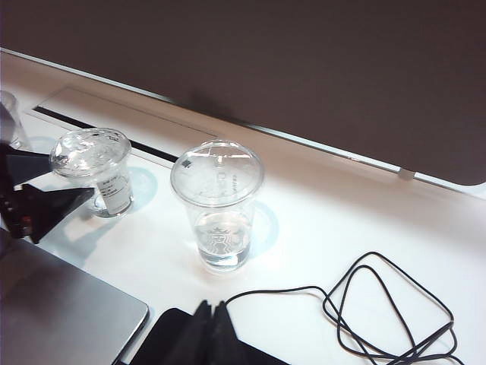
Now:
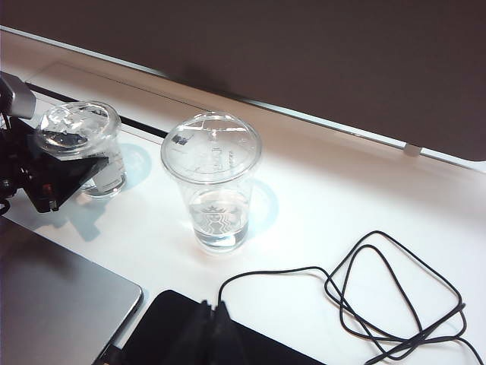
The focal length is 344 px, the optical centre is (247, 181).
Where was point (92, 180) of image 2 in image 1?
[103, 204]
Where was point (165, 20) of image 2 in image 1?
[172, 51]
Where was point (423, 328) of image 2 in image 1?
[415, 345]
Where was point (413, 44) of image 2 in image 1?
[404, 78]
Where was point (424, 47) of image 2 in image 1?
[413, 81]
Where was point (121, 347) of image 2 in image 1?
[128, 362]
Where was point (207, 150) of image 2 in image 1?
[213, 174]
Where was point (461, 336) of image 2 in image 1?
[452, 354]
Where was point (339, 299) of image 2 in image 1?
[336, 318]
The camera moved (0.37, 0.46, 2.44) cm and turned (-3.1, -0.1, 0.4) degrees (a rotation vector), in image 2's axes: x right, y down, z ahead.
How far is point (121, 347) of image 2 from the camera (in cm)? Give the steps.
Same point in image 1: (128, 362)
Lens distortion: small
With the camera's turn undone = (128, 362) rotated by (3.1, 0.1, -0.4) degrees = (133, 340)
Disparity in x = 133 - 121 = 12 px
Pixels from centre = 133 - 247 = -114 px
Depth = (focal length * move right - pixels from centre * move ahead) / disparity = (344 * 0.37 - (-114) * 2.44) / 12 = (127.28 - (-278.16)) / 12 = 405.44 / 12 = 33.8 cm
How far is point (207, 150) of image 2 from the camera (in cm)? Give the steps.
Same point in image 1: (213, 174)
Lens distortion: small
With the camera's turn undone = (213, 174) rotated by (3.1, 0.1, -0.4) degrees = (213, 156)
Disparity in x = 213 - 207 = 6 px, too small to triangulate
Estimated depth ~ 32.2 cm
